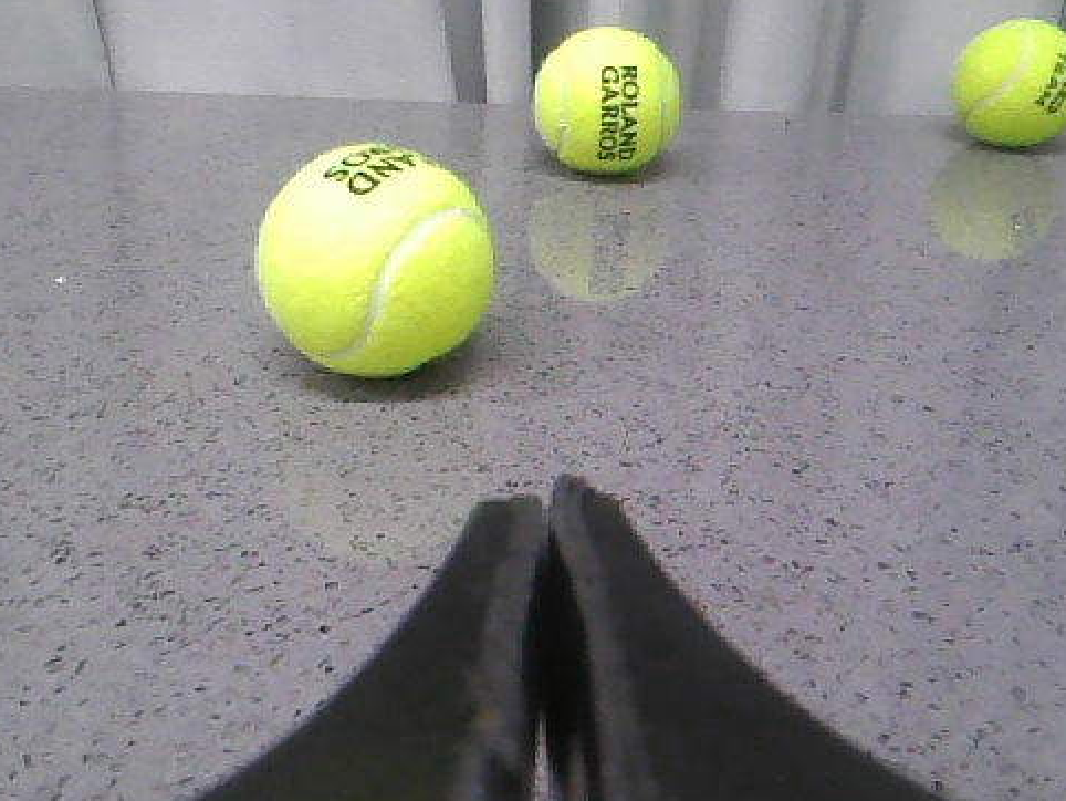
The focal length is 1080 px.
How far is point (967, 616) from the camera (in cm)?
23.8
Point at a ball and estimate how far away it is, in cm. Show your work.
Position in the image: (374, 259)
Endpoints: (257, 259), (494, 259)
Size in pixels = 494 - 257 = 237 px
Real size ≈ 6.7 cm
Depth = focal length · real size / size in pixels = 1080 · 6.7 / 237 = 30.5 cm
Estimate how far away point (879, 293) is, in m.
0.400
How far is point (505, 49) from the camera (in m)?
0.630
